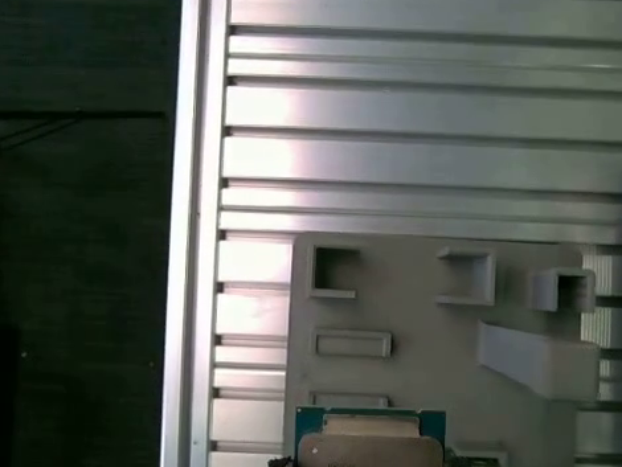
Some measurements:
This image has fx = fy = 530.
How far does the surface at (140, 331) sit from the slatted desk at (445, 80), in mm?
About 1028 millimeters.
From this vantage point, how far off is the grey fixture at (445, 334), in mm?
About 381 millimeters.
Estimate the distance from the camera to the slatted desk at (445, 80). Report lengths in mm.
About 409 millimeters.
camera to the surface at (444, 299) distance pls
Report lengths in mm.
About 357 millimeters.
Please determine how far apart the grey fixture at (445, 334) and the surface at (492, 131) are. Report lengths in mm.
About 159 millimeters.
